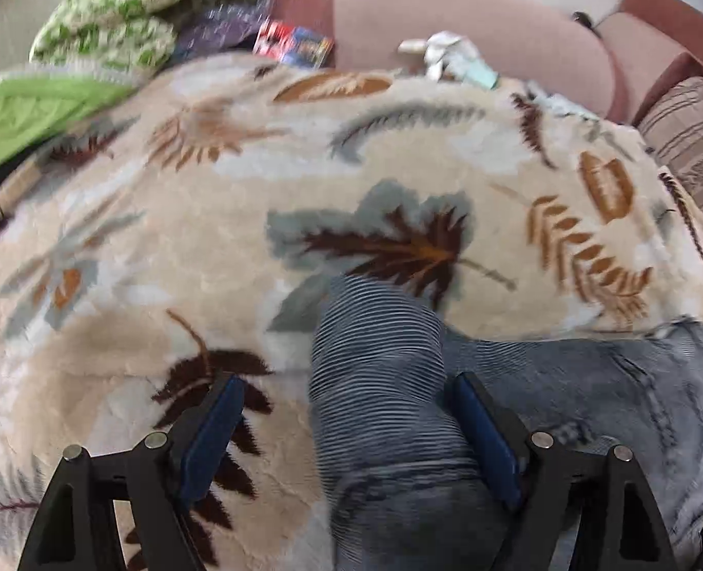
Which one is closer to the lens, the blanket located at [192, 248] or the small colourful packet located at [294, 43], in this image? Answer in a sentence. Looking at the blanket located at [192, 248] and the small colourful packet located at [294, 43], the camera sits closer to the blanket.
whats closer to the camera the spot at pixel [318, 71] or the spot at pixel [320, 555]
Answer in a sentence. When the spot at pixel [318, 71] and the spot at pixel [320, 555] are compared by distance to the camera, the closer is the spot at pixel [320, 555].
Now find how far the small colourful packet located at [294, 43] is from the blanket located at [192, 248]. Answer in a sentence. The 3D distance between the blanket located at [192, 248] and the small colourful packet located at [294, 43] comes to 38.6 cm.
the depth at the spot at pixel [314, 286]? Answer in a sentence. Judging by eye, the spot at pixel [314, 286] is 17.4 cm from the camera.
